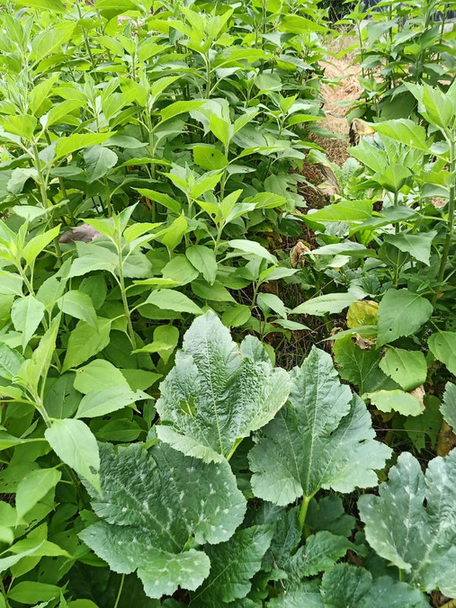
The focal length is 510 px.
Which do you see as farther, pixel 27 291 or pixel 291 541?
pixel 27 291

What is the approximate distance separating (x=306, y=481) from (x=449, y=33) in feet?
7.77

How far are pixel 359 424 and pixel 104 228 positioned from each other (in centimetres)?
78

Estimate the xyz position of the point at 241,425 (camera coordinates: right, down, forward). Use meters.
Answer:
(0.03, 0.30, 1.27)

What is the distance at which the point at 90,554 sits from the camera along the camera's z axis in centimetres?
115

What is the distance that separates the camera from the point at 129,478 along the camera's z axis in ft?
3.84

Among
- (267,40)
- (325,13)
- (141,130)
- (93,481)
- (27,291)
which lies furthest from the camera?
(325,13)

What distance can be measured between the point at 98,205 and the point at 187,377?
0.83 meters

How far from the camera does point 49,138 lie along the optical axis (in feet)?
5.10

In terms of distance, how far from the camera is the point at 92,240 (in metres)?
1.49

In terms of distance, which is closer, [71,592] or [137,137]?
[71,592]

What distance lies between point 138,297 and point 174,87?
99cm

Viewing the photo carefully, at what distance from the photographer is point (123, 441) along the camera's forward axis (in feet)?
4.14

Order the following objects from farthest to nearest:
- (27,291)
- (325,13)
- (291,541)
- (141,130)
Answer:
1. (325,13)
2. (141,130)
3. (27,291)
4. (291,541)

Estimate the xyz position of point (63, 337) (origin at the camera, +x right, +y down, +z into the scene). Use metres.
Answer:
(-0.43, 0.09, 1.34)

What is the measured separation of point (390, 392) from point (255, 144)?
97 cm

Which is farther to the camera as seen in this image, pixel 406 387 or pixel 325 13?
pixel 325 13

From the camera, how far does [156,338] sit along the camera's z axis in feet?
4.54

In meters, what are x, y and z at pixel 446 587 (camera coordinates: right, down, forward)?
(0.45, 0.58, 1.08)

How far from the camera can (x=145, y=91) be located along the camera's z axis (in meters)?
1.43

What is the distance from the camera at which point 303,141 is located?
2.26 meters

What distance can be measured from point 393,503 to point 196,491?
45 centimetres

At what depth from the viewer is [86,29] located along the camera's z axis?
1897mm
